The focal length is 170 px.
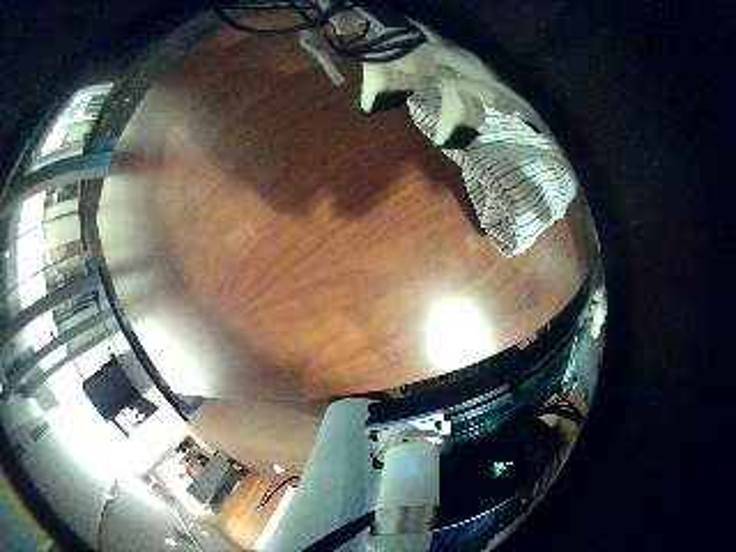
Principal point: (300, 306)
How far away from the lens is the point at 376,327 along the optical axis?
0.117m

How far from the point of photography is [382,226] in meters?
0.091

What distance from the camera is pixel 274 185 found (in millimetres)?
103

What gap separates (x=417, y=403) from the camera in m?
0.208

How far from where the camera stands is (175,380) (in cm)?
32.9

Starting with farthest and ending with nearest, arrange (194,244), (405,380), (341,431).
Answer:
1. (341,431)
2. (194,244)
3. (405,380)

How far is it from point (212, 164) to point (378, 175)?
13.3 cm

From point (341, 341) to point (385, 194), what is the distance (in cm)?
10.7

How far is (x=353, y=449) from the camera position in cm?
66.1

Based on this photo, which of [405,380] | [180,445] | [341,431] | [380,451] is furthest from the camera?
[180,445]

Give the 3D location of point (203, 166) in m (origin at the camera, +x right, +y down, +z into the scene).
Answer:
(-0.086, -0.126, 0.114)

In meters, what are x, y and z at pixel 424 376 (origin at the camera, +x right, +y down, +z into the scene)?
(0.102, 0.057, 0.115)

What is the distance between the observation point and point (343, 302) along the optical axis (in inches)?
4.68

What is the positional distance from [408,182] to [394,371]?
135 mm

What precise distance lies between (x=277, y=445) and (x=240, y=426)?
1.968 feet

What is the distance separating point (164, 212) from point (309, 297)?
0.638 ft

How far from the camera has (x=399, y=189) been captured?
79mm

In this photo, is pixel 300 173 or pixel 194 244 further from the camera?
pixel 194 244

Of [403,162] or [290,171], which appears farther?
[290,171]

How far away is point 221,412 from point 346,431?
2.174 metres

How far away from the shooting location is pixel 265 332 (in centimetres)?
15.7

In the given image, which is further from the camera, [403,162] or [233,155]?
[233,155]

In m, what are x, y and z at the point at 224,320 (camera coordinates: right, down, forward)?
(-0.080, 0.016, 0.173)
